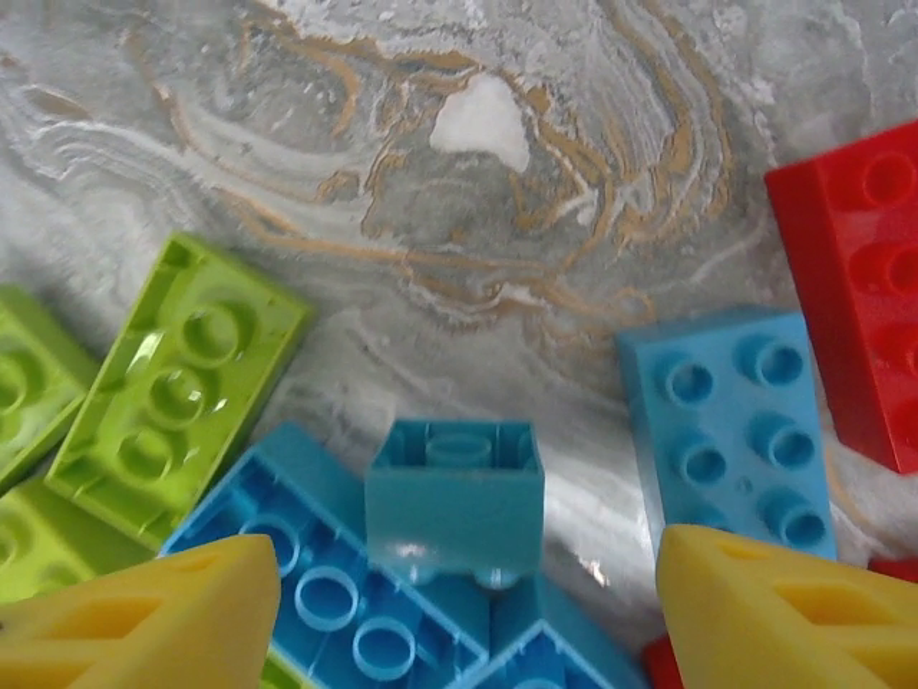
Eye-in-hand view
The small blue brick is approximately 3 centimetres in width.
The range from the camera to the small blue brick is 10 centimetres.
